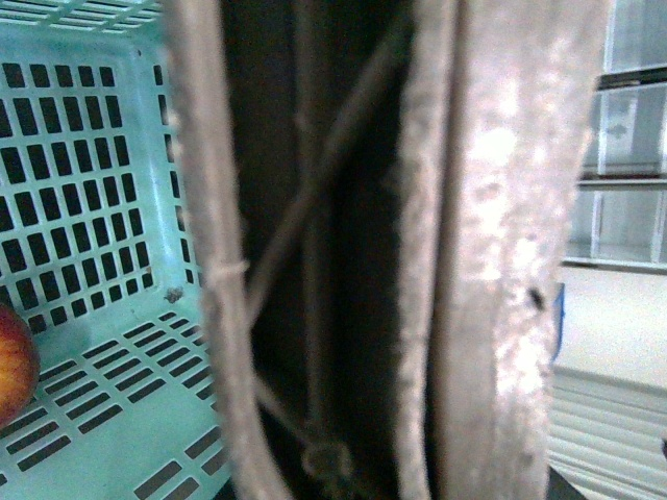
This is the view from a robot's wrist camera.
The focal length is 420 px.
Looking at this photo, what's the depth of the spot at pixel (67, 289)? around 0.133 m
